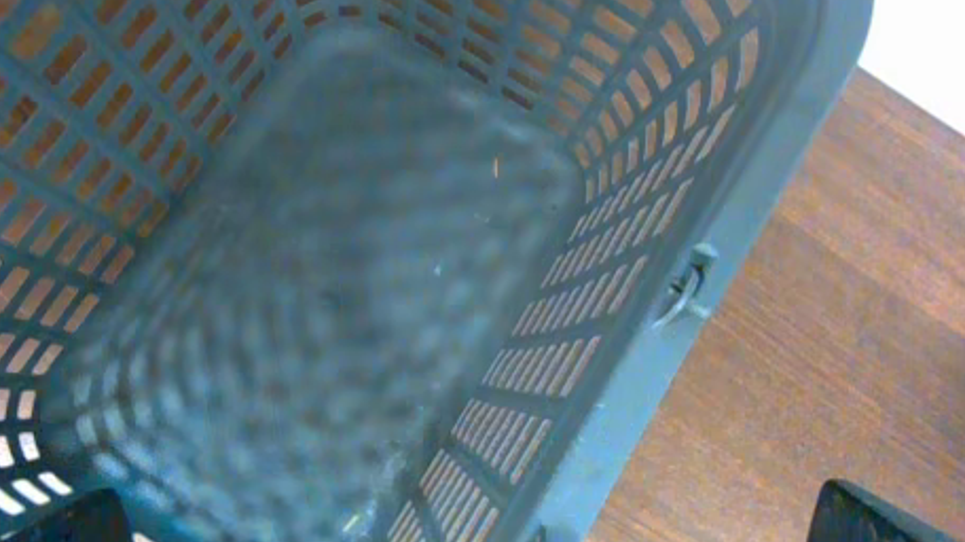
Measure the sideways offset of the grey basket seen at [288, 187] from the jaws. Reply in plain English. Answer: For the fingers to line up with the grey basket, the hand should shift 5 in to the left.
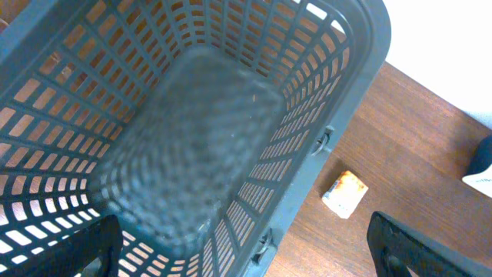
Measure the sideways offset of the grey basket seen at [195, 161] from the jaws. Reply in plain English. Answer: For the fingers to line up with the grey basket, the hand should shift 4 in to the left.
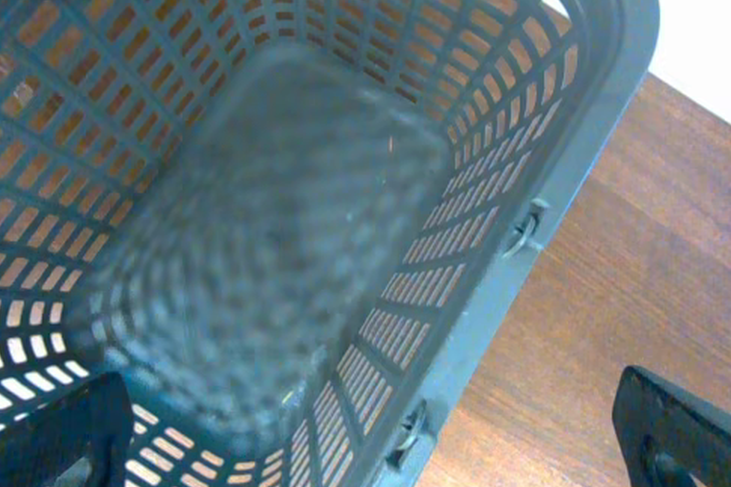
Measure the sideways offset of the grey basket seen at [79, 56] from the jaws. Reply in plain English. Answer: For the fingers to line up with the grey basket, the hand should shift 7 in to the left.
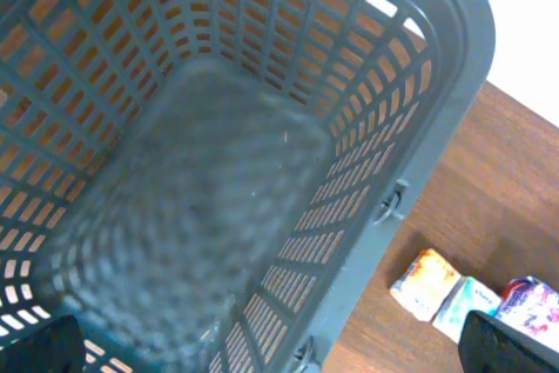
Measure the sideways offset of the grey basket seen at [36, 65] from the jaws. Reply in plain English. Answer: For the fingers to line up with the grey basket, the hand should shift 7 in to the left.
